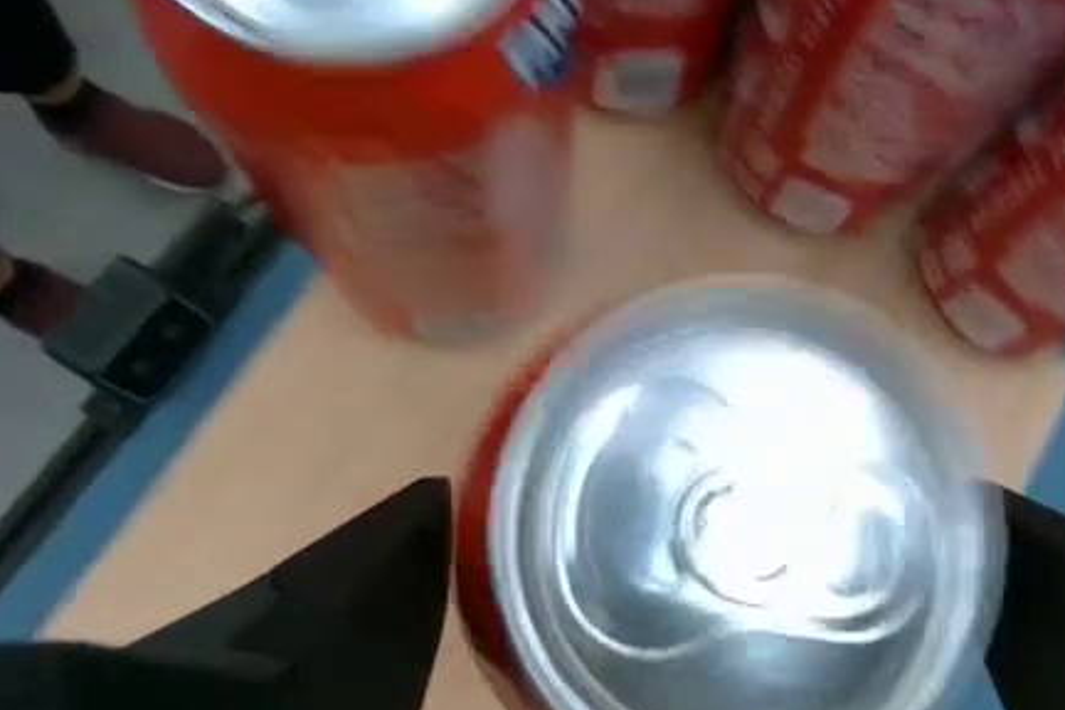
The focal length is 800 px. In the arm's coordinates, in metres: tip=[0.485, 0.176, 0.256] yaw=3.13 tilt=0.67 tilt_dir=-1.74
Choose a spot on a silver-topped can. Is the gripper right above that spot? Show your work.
Silver-topped can: at (730, 533)
Where the gripper would land: (714, 520)
Error right in the picture ≈ -0.005 m
Error up in the picture ≈ -0.006 m
Picture right, in the arm's axes = (cos(yaw), sin(yaw)) = (cos(3.13), sin(3.13)) = (-1.000, 0.012)
Picture up, in the arm's axes = (-sin(yaw), cos(yaw)) = (-0.012, -1.000)
Move = error right × picture right + error up × picture up = -0.005 × (-1.000, 0.012) + (-0.006) × (-0.012, -1.000) = (0.005, 0.006) m
New position = tip + move = (0.485, 0.176) + (0.005, 0.006) = (0.490, 0.182) m
Length of the move = √(0.005² + 0.006²) = 0.008 m
Lined up (within 0.02 m)? 0.008 < 0.02, so yes
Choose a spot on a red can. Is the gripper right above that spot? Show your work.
Red can: at (378, 92)
Where the gripper would land: (714, 520)
Error right in the picture ≈ -0.047 m
Error up in the picture ≈ 0.050 m
Picture right, in the arm's axes = (cos(yaw), sin(yaw)) = (cos(3.13), sin(3.13)) = (-1.000, 0.012)
Picture up, in the arm's axes = (-sin(yaw), cos(yaw)) = (-0.012, -1.000)
Move = error right × picture right + error up × picture up = -0.047 × (-1.000, 0.012) + 0.050 × (-0.012, -1.000) = (0.046, -0.051) m
New position = tip + move = (0.485, 0.176) + (0.046, -0.051) = (0.531, 0.125) m
Length of the move = √(0.046² + (-0.051)²) = 0.069 m
Lined up (within 0.02 m)? 0.069 ≥ 0.02, so no
